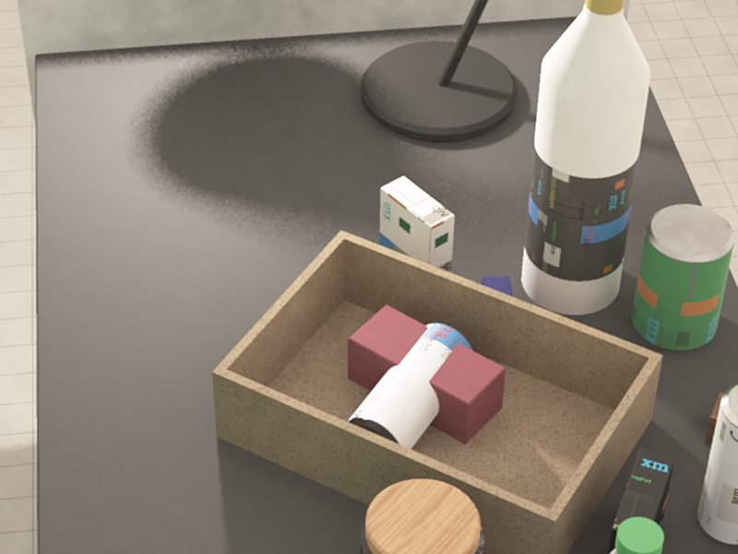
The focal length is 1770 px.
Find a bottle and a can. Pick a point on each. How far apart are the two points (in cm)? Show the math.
Bottle: at (585, 162), depth: about 144.9 cm
Can: at (682, 276), depth: about 147.0 cm
Difference across the image: about 12.5 cm
Depth difference = 147.0 - 144.9 = 2.1 cm
Total distance = sqrt(difference across the image^2 + depth difference^2) = sqrt(12.5^2 + 2.1^2) = 12.7 cm
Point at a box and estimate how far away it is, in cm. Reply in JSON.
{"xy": [645, 490], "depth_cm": 131.9}
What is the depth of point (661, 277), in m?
1.481
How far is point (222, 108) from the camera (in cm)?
178.1
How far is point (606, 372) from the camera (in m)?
1.453
